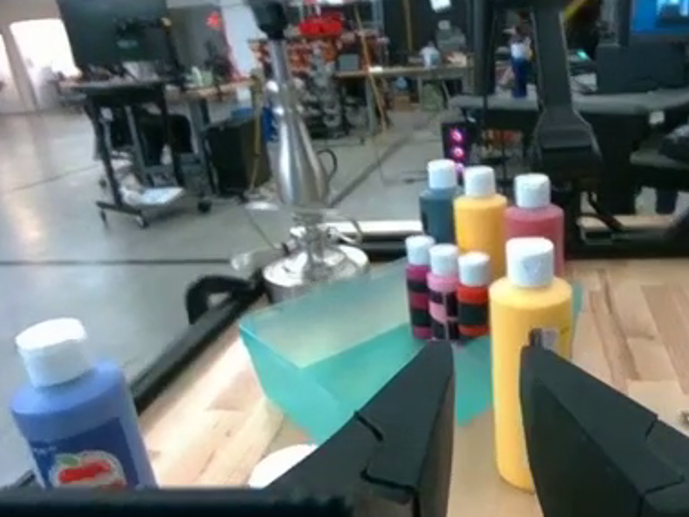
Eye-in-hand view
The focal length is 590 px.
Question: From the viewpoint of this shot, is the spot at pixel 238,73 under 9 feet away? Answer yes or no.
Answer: No

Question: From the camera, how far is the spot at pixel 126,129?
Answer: The camera is separated from the spot at pixel 126,129 by 13 feet.

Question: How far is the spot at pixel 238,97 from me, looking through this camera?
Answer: The camera is separated from the spot at pixel 238,97 by 13 feet.

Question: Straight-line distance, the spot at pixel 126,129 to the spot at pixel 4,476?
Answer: The spot at pixel 126,129 and the spot at pixel 4,476 are 9 feet apart.

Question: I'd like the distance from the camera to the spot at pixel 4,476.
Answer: The depth of the spot at pixel 4,476 is 5 feet.

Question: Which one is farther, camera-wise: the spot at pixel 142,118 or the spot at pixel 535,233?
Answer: Between the spot at pixel 142,118 and the spot at pixel 535,233, the greater distance from the camera belongs to the spot at pixel 142,118.

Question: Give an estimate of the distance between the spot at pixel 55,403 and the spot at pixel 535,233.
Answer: As the crow flies, the spot at pixel 55,403 to the spot at pixel 535,233 is 1 foot.

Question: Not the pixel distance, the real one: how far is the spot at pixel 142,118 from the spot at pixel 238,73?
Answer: The distance separating the spot at pixel 142,118 and the spot at pixel 238,73 is roughly 2 feet.

